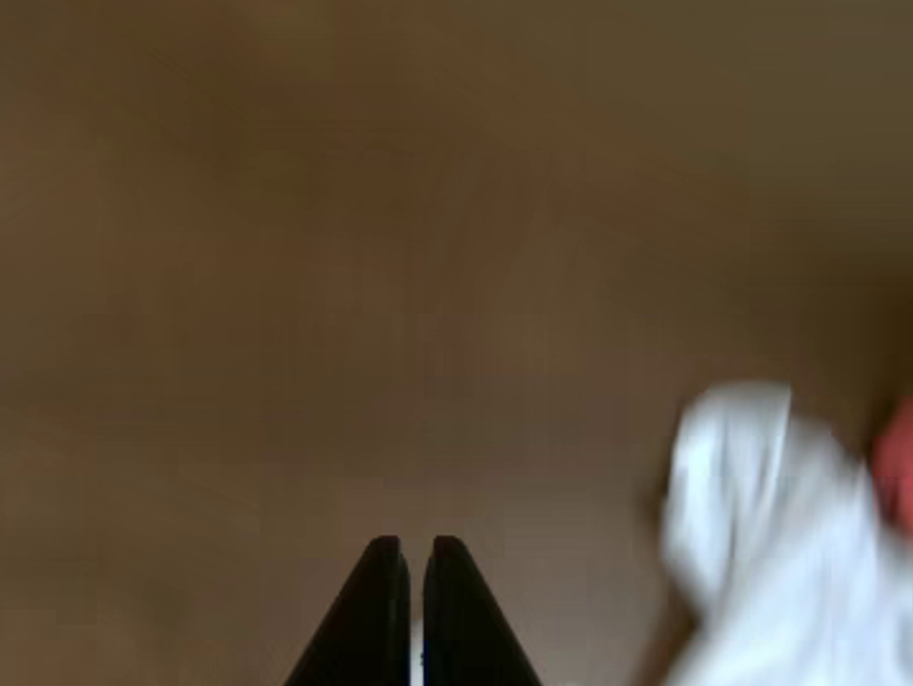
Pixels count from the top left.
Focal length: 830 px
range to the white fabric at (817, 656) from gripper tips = 14.3 in
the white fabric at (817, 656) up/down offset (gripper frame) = 9.8 in down
